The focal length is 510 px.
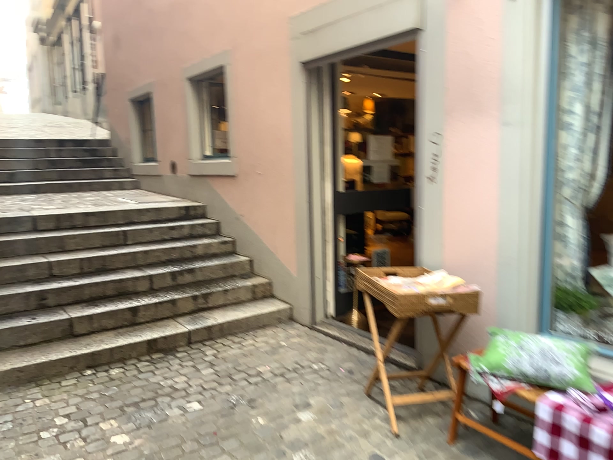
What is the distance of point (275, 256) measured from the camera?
15.5ft

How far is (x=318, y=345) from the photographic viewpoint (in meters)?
3.97

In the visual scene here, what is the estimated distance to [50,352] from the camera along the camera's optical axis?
138 inches

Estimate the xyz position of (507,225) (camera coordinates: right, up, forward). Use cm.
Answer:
(109, 3, 271)

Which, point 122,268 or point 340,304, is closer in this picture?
point 340,304

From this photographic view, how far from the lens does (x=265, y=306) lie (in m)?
4.38

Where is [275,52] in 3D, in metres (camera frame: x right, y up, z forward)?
(-0.23, 1.53, 4.42)

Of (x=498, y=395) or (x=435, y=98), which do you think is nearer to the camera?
(x=498, y=395)

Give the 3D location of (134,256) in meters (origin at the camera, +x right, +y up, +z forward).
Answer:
(-1.54, -0.24, 4.72)

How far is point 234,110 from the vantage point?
4957 millimetres

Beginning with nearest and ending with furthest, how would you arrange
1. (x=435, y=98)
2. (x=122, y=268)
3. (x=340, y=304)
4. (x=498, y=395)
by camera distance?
(x=498, y=395)
(x=435, y=98)
(x=340, y=304)
(x=122, y=268)

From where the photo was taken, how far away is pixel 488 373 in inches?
91.8

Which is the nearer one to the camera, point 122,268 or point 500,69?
point 500,69

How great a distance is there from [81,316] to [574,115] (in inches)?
142

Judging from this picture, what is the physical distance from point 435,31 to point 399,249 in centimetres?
213

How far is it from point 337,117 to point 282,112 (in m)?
0.57

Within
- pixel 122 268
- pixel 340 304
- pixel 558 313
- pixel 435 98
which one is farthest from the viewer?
pixel 122 268

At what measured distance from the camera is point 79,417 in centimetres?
283

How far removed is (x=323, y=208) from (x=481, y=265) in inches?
62.0

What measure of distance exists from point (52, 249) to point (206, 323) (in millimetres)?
1722

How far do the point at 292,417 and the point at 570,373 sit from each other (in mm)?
1435

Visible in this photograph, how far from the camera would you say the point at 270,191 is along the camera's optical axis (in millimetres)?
4676

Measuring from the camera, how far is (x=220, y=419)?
2.82 metres
